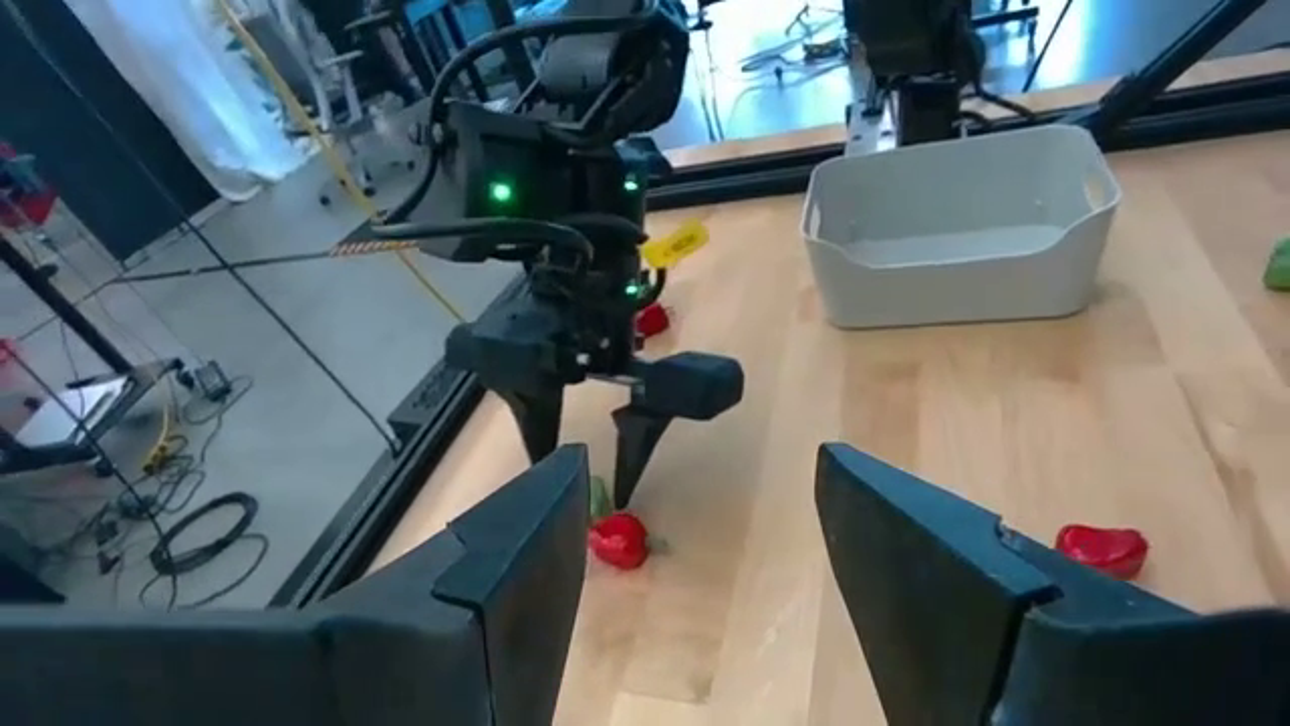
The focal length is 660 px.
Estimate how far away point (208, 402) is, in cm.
267.8
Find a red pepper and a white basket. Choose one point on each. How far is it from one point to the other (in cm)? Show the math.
Red pepper: at (615, 537), depth: about 37.4 cm
White basket: at (956, 228), depth: about 53.9 cm
Difference across the image: about 34.7 cm
Depth difference = 53.9 - 37.4 = 16.5 cm
Distance = sqrt(difference across the image^2 + depth difference^2) = sqrt(34.7^2 + 16.5^2) = 38.4 cm
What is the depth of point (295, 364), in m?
2.714
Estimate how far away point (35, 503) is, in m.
2.413
